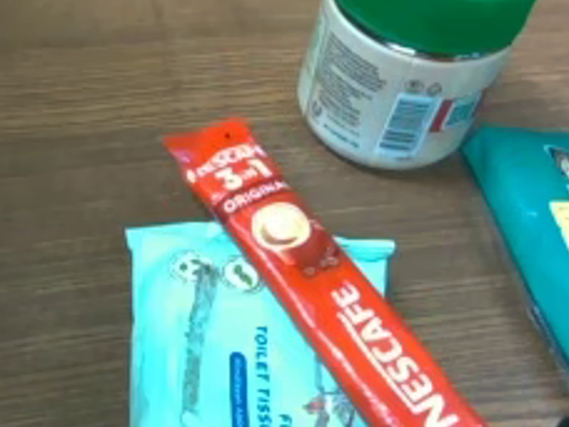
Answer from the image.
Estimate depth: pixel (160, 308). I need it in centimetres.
23.7 cm
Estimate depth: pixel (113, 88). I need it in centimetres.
32.1 cm
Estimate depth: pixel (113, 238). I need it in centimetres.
27.8 cm
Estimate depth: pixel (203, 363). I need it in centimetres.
22.4 cm
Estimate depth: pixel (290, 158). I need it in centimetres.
31.5 cm
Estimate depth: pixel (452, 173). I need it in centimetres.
32.6 cm
